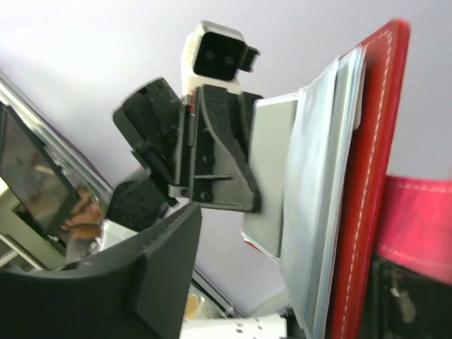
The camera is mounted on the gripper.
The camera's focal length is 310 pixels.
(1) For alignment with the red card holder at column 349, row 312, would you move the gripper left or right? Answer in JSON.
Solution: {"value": "right"}
